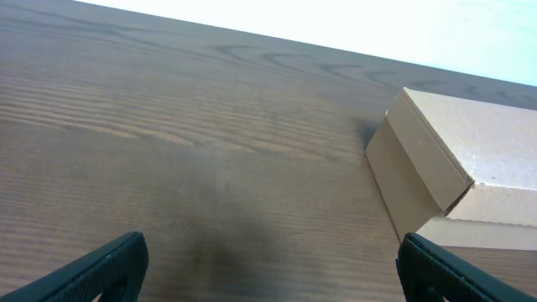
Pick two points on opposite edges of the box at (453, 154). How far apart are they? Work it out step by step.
True size ≈ 15.6 cm
Endpoints: (449, 245), (456, 98)
Apparent size = √((456 - 449)² + (245 - 98)²) = 147 px
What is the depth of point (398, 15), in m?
0.555
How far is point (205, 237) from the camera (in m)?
0.237
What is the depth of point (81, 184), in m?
0.248
